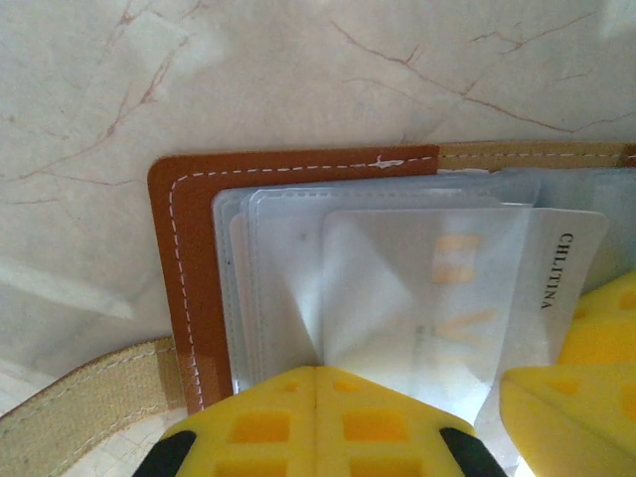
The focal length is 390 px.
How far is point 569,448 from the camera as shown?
63 millimetres

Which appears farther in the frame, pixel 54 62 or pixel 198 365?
pixel 198 365

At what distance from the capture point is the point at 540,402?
0.069 meters

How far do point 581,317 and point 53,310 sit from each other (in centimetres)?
11.5

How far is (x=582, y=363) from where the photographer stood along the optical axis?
0.086 metres

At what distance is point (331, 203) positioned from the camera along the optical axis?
0.074m

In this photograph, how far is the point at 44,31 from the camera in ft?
0.200

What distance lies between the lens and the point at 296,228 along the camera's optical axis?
7.4 cm

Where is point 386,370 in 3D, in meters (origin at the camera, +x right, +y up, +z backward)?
(0.017, -0.030, -0.090)

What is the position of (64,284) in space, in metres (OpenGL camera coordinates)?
(-0.050, -0.009, -0.079)

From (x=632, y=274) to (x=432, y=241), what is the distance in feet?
0.184

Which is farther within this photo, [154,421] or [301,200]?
[154,421]

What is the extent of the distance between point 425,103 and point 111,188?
0.064m

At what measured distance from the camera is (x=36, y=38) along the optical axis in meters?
0.061

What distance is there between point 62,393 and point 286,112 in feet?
0.230

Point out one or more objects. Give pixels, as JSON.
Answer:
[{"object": "clear sleeves", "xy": [283, 278]}]

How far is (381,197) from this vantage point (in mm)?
75
